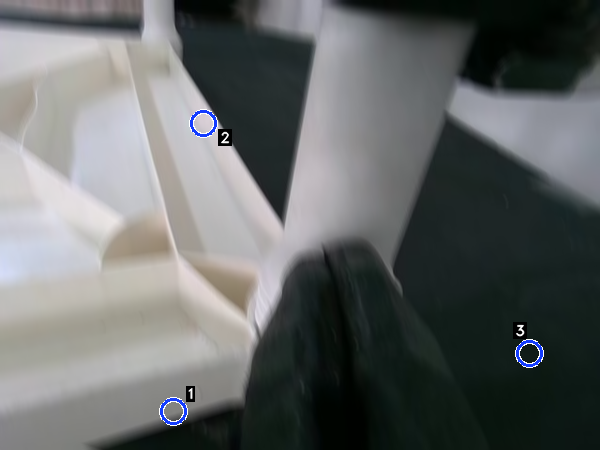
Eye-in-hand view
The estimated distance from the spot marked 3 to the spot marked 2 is 26.1 cm.
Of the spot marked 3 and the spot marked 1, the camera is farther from the spot marked 3.
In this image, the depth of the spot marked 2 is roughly 29.8 cm.
